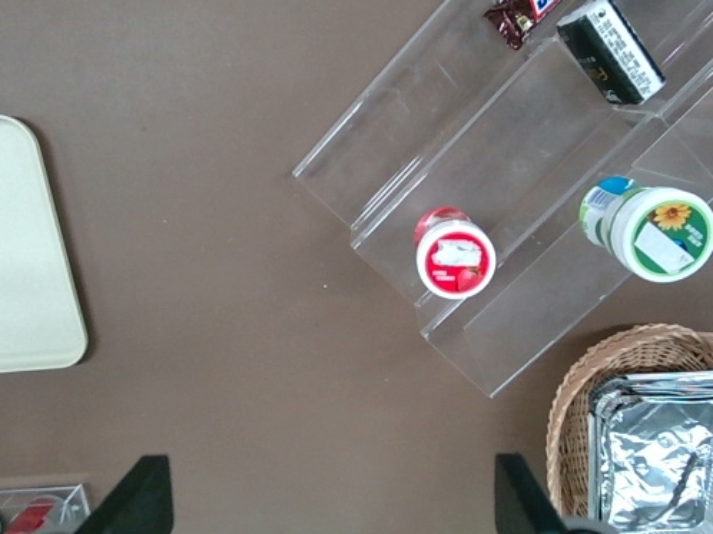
- If you measured straight from the green lid near x=663, y=234 to the surface at x=440, y=371 with a ruler, what would you get? Use cm. No need to be exact.
- Around 33 centimeters, point to point.
- How far away does the green lid near x=663, y=234 sit from the point where this was shot? Use cm. No need to be exact.
- It's 31 centimeters away.
- Depth to the surface at x=570, y=193, please. Use cm. No need to be exact.
- 40 centimeters from the camera.
- Compute the norm of the vector from the surface at x=570, y=193 to the surface at x=166, y=382. Use cm. No need to be exact.
- roughly 46 centimeters
- Quick one: depth of the surface at x=166, y=382? Use cm. No need to be exact.
- 62 centimeters or so.
- From the surface at x=193, y=348, how far is the surface at x=592, y=304? Use cm. No need to be exact.
- Just about 41 centimeters.
